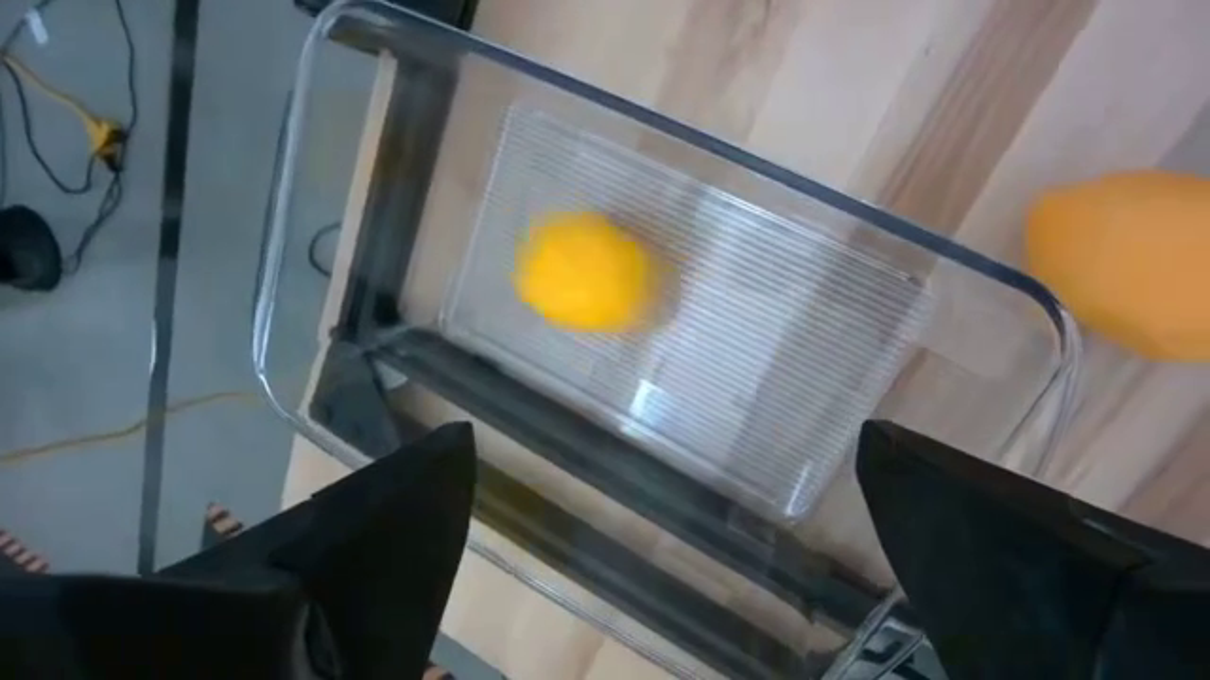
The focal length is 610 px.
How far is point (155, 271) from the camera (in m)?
1.67
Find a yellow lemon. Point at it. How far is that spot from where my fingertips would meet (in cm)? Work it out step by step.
Where the fingertips would meet: at (667, 453), depth ≈ 11.0 cm
Yellow lemon: at (587, 274), depth ≈ 23.8 cm
Ahead = object depth - fingertip depth = 23.8 - 11.0 = 12.8 cm
Right of the fingertips ≈ -1.9 cm
Down from the fingertips ≈ -4.7 cm
Distance = √(ahead² + right² + down²) = √(12.8² + (-1.9)² + (-4.7)²) = 13.8 cm
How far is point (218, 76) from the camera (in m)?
1.42
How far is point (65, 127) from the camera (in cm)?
165.1
